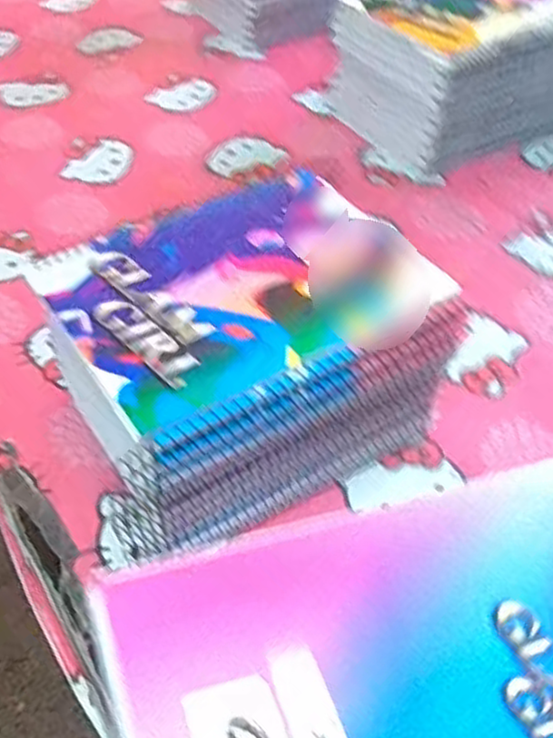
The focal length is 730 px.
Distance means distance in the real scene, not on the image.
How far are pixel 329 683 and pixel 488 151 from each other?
657mm

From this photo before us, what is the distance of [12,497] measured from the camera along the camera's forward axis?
17.81 inches

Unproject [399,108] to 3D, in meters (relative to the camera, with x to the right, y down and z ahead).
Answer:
(0.115, -0.243, 0.711)

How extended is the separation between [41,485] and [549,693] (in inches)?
12.82

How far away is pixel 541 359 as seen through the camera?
1.803 ft

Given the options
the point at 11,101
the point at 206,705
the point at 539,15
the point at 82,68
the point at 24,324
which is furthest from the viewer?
the point at 82,68

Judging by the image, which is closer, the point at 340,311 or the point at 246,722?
the point at 246,722

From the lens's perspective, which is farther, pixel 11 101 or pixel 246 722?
pixel 11 101

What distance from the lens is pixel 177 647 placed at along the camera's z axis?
0.676 feet

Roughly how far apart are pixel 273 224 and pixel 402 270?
3.50 inches

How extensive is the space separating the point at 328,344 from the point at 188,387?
0.252 feet

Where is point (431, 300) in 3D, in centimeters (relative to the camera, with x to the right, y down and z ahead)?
(8.3, -3.7, 40.0)

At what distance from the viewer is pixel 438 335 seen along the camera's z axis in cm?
41.3

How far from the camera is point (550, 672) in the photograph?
22.4 cm

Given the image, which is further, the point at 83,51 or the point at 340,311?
the point at 83,51

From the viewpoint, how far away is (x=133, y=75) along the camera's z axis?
0.866 metres

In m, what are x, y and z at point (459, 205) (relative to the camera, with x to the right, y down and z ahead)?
(0.166, -0.148, 0.686)

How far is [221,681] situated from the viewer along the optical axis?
0.201 metres

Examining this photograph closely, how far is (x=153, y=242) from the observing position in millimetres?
431

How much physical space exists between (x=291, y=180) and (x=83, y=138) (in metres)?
0.355

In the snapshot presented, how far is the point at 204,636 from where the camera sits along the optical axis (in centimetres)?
20.9

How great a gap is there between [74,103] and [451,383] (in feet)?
1.783

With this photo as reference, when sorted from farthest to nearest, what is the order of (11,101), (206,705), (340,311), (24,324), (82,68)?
(82,68)
(11,101)
(24,324)
(340,311)
(206,705)
